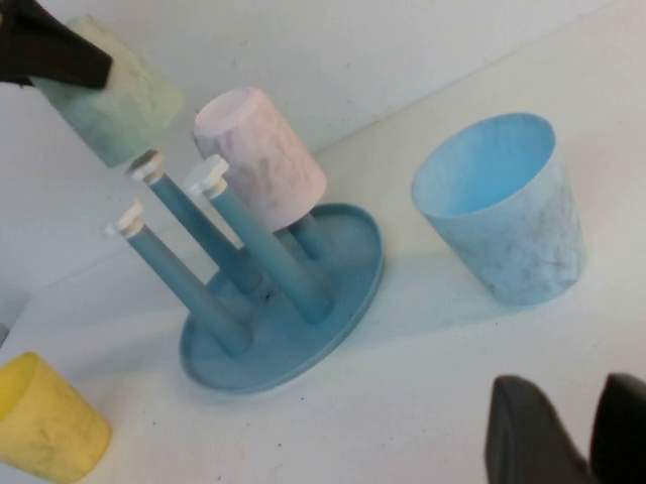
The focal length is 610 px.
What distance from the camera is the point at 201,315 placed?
1.485ft

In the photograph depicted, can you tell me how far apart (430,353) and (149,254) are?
198 mm

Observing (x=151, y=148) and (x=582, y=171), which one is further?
(x=151, y=148)

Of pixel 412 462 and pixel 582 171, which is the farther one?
pixel 582 171

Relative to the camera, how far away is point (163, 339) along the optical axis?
55.0 cm

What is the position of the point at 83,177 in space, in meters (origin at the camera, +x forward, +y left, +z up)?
(0.700, 0.270, 0.088)

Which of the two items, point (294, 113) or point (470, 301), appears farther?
point (294, 113)

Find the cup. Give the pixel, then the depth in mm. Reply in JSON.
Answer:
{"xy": [121, 106], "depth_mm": 411}

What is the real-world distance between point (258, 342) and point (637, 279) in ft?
0.862

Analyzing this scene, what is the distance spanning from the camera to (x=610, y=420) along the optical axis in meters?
0.109

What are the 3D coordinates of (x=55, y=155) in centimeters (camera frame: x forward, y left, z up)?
(68.2, 29.3, 11.0)

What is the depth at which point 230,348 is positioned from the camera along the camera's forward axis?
46.9 centimetres

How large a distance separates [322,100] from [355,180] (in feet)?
0.372

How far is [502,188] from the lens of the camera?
37.4 centimetres

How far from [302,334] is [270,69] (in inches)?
11.43

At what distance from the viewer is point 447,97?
57.8cm

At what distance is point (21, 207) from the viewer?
0.730 meters

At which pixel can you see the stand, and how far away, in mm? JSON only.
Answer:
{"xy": [333, 292], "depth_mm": 461}

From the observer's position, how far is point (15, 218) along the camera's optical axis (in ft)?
2.431
